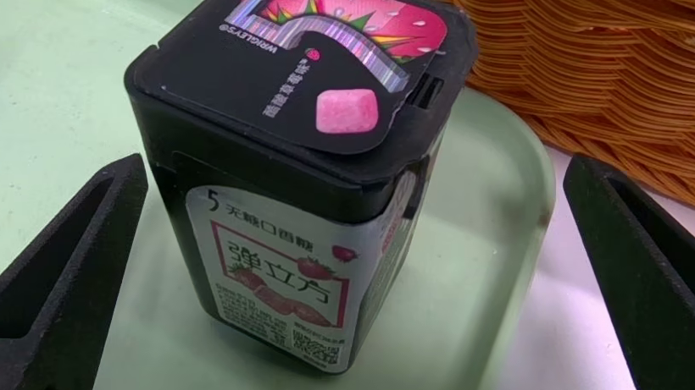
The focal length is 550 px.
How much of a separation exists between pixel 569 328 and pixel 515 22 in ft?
0.262

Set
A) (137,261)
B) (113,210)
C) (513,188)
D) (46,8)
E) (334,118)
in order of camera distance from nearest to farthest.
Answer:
(334,118) < (113,210) < (137,261) < (513,188) < (46,8)

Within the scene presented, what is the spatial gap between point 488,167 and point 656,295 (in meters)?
0.088

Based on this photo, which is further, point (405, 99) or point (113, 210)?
point (113, 210)

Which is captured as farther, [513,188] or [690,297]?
[513,188]

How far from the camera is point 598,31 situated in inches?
5.02

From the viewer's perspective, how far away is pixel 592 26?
0.123 metres

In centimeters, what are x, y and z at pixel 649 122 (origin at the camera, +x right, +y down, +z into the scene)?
(7.9, -1.9, 15.1)

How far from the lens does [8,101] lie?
0.176m

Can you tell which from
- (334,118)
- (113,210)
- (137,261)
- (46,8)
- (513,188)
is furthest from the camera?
(46,8)

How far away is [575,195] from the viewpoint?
12.0cm

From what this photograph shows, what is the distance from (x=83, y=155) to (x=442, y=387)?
124 mm

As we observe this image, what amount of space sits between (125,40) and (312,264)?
0.495 feet

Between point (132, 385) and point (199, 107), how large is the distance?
85 millimetres

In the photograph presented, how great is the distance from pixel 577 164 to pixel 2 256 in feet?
0.481

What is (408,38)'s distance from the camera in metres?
0.083

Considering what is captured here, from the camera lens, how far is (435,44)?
0.082 m

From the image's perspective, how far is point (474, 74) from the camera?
6.84 inches

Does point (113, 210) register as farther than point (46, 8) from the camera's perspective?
No

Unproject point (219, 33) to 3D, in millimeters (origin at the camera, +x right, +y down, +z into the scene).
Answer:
(-19, -24, 80)

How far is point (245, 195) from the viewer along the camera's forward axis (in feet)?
0.259

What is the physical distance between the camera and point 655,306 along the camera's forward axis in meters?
0.089

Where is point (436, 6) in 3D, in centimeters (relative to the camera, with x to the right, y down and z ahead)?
(1.4, -3.0, 8.8)
